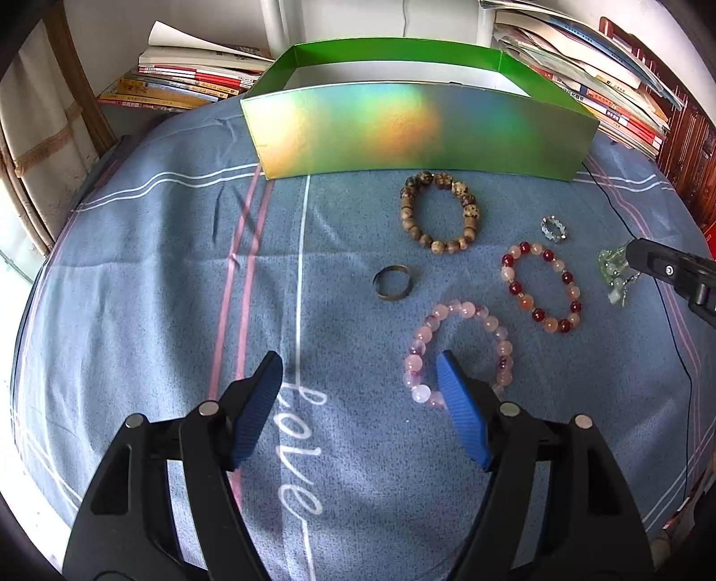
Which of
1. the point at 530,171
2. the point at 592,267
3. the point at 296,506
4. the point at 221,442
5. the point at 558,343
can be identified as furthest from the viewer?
the point at 530,171

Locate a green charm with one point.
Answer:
[613, 275]

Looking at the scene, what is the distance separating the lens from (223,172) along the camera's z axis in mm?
210

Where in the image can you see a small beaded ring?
[554, 229]

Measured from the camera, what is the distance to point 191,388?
0.118 meters

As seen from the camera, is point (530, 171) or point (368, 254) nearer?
point (368, 254)

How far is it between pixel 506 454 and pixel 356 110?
184 mm

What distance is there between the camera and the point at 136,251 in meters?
0.174

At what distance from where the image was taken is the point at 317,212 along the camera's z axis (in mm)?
175

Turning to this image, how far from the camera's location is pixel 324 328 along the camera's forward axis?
135mm

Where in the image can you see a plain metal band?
(394,283)

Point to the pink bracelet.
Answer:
(459, 353)

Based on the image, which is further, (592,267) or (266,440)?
(592,267)

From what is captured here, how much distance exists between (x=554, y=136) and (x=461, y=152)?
82mm

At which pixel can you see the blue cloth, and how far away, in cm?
(157,277), 15.3 cm

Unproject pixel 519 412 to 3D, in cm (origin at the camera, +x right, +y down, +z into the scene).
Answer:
(5.1, 4.1, 6.9)

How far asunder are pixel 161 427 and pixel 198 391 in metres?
0.058

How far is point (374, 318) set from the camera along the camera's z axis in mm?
136

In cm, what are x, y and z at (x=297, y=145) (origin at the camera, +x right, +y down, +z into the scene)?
(-4.1, -9.5, 17.0)

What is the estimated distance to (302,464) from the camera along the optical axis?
10.1 centimetres

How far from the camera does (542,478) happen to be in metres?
0.086

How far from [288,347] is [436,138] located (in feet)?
0.535
